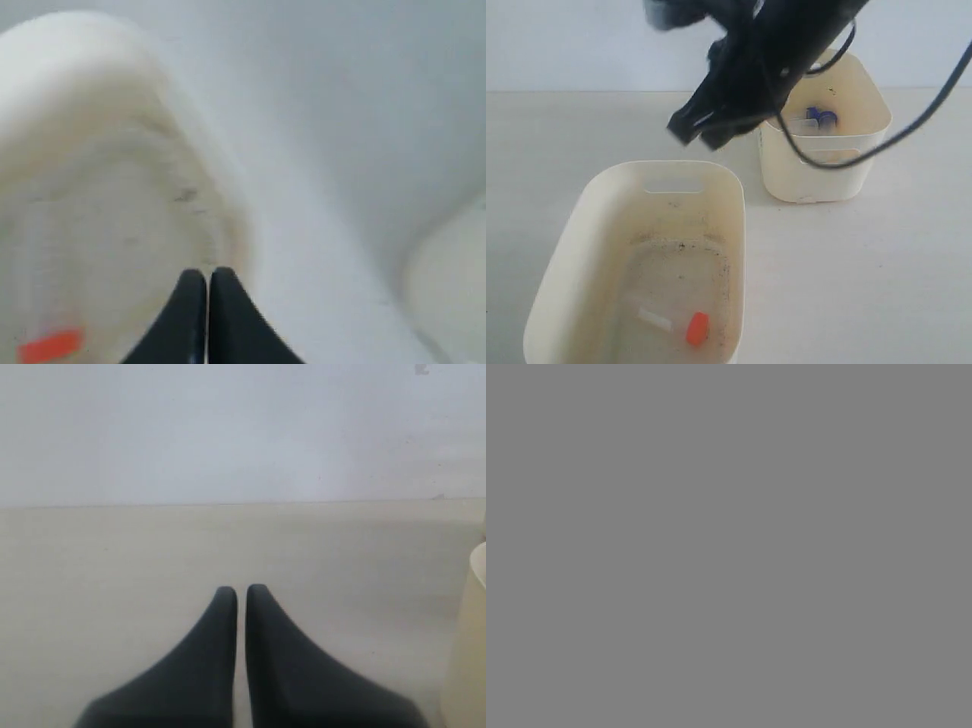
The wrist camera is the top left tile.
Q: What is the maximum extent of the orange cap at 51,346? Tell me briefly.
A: 4.5 centimeters or so.
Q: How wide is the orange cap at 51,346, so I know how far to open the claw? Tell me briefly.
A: About 1.5 centimeters.
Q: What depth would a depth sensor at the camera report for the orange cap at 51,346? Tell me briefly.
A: 32.6 centimeters or so.
